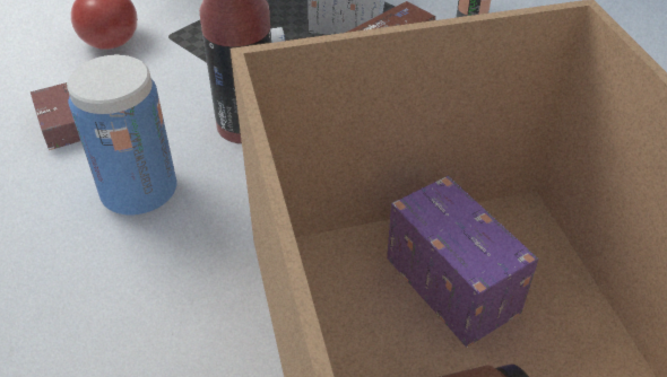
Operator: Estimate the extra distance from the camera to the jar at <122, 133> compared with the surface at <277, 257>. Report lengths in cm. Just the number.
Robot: 19.3
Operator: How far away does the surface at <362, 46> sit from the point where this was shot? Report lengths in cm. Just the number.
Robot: 53.7
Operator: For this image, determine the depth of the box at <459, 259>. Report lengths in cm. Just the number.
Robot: 55.9
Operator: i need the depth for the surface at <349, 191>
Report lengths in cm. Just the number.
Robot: 64.8
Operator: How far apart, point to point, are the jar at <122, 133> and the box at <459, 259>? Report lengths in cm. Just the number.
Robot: 31.0
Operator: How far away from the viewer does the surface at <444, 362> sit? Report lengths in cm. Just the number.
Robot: 58.1
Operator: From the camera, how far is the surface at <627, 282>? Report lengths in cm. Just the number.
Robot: 58.5
